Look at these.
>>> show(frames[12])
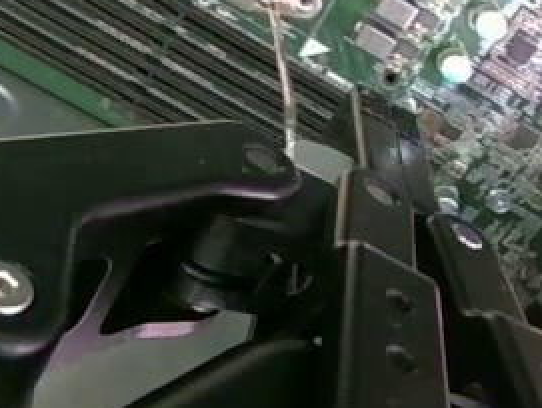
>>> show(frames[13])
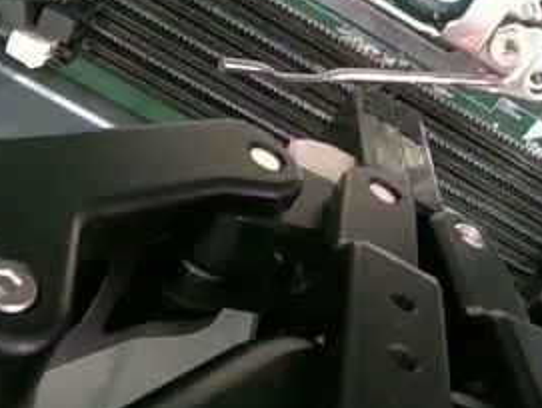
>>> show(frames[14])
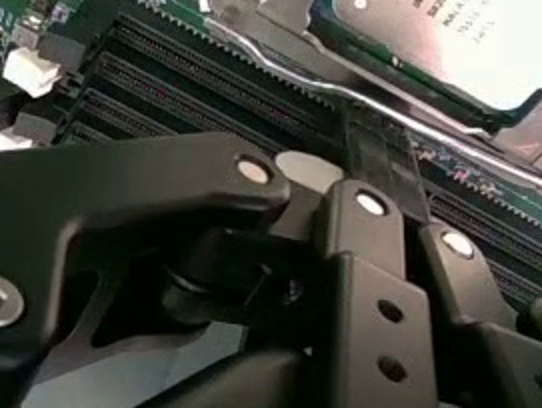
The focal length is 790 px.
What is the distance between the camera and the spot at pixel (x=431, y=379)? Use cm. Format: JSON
{"answer_cm": 8.5}
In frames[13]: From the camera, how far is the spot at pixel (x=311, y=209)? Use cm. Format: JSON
{"answer_cm": 11.9}
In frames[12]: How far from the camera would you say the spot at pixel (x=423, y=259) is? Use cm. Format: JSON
{"answer_cm": 12.2}
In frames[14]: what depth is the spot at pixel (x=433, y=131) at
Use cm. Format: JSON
{"answer_cm": 14.9}
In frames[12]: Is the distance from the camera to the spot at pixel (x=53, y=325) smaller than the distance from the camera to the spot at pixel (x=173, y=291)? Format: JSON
{"answer": true}
